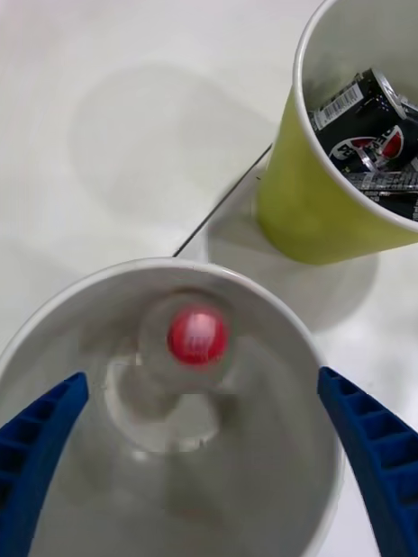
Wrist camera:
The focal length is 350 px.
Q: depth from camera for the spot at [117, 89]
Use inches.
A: about 18.6 inches
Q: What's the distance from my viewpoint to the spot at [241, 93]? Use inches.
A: about 19.2 inches
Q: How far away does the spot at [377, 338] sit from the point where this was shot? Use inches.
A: about 17.7 inches
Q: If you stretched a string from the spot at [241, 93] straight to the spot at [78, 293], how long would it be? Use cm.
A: about 40.6 centimeters
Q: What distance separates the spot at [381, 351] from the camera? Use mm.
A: about 447 millimeters
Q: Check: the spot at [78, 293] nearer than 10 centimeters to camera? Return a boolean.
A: false
